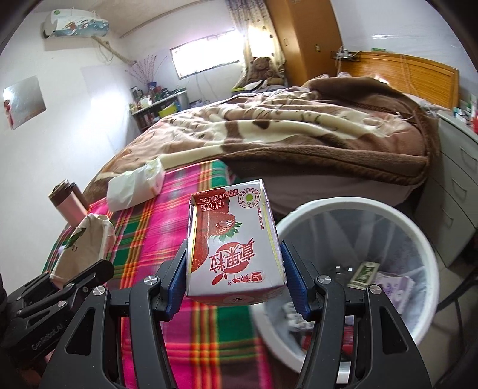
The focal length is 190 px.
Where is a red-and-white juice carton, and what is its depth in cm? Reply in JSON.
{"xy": [234, 258], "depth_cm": 9.0}
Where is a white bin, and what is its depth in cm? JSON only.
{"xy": [346, 231], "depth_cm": 25.3}
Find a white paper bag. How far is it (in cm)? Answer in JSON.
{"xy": [131, 188], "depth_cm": 36.1}
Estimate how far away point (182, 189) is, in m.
0.378
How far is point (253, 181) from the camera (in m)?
0.120
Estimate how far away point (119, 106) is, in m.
1.757
